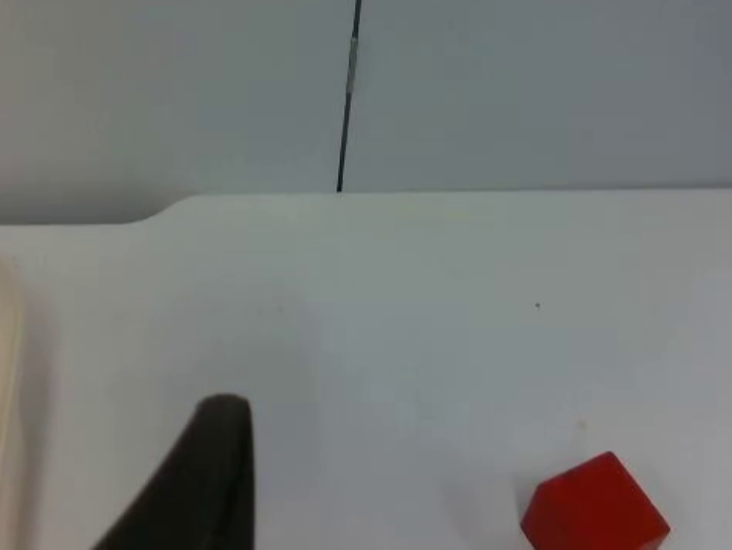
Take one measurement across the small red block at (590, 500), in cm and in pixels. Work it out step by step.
Actual size ~ 6.0 cm
Edges: (530, 500), (650, 500)
Size in pixels = 650 - 530 = 120 px
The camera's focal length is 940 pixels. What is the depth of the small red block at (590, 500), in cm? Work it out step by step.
Depth = focal length * actual size / size in pixels = 940 * 6.0 / 120 = 47.0 cm
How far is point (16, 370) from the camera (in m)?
0.436
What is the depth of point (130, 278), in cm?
64.5
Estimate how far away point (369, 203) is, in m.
0.707
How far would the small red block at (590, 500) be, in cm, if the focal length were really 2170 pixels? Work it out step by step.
Depth = focal length * actual size / size in pixels = 2170 * 6.0 / 120 = 108.5 cm
